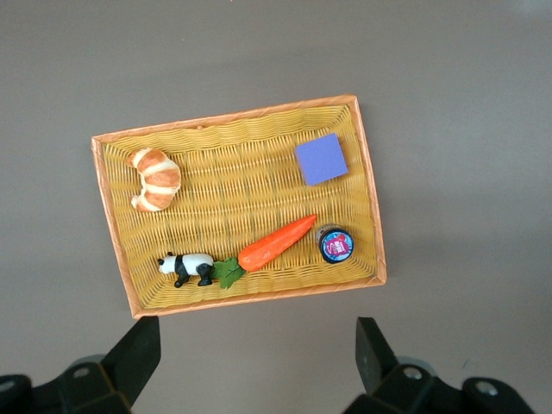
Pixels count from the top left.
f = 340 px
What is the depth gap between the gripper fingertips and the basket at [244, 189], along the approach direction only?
0.392 m

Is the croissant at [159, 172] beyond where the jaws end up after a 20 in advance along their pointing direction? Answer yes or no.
no

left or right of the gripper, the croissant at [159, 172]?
left

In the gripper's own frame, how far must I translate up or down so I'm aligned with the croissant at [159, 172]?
up: 0.089 m

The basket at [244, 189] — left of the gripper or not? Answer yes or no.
yes

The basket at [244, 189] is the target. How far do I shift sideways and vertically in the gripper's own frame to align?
left: 0.046 m, up: 0.063 m

